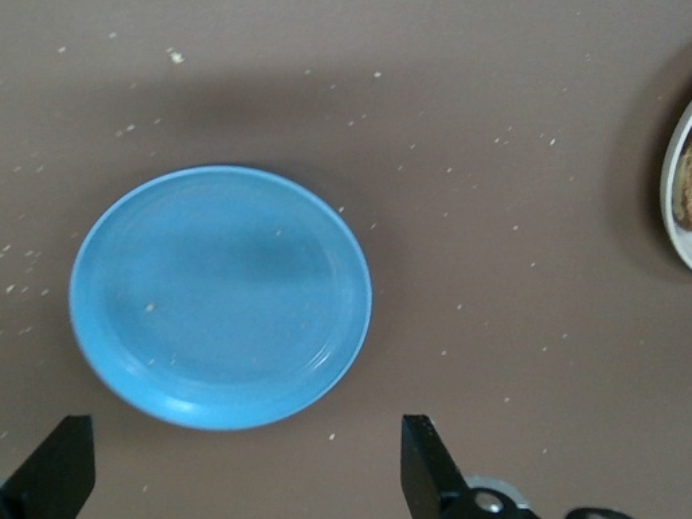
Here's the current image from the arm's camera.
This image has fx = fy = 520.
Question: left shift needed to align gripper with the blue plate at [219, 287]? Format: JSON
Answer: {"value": true}

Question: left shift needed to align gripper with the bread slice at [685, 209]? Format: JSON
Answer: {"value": false}

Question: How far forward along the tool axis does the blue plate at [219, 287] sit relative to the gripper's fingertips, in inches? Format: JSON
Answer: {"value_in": 7.7}

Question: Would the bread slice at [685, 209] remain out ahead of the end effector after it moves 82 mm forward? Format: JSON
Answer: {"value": true}

